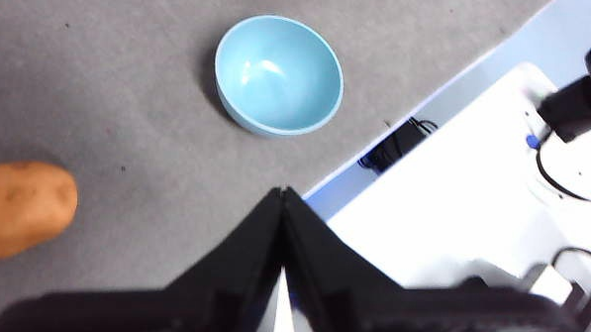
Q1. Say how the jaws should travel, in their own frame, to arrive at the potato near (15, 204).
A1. The fingertips will meet the potato near (15, 204) after a gripper-frame move of 17.6 cm left, 9.0 cm down and 15.2 cm forward.

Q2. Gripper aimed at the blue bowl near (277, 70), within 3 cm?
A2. Nope.

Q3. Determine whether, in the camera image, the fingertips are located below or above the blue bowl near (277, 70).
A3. In the camera image, the fingertips are below the blue bowl near (277, 70).

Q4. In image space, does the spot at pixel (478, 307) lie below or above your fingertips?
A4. The spot at pixel (478, 307) appears below the fingertips in the frame.

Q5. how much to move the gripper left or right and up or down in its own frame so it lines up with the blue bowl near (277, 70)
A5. Move the gripper 0.5 cm left and 4.9 cm down.

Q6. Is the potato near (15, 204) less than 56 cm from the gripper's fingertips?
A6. Yep.

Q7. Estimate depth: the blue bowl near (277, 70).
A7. Close to 45.3 cm.

